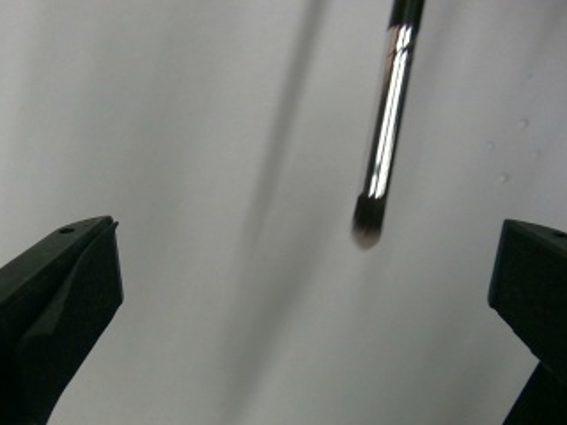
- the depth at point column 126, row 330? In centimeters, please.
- Approx. 18.4 cm.
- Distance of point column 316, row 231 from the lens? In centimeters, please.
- Approx. 17.1 cm.
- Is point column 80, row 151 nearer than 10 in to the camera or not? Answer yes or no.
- Yes.
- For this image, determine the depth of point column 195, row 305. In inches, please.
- Approx. 7.1 in.
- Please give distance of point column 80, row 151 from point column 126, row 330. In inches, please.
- Approx. 3.4 in.
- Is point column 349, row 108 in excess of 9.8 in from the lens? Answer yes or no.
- No.
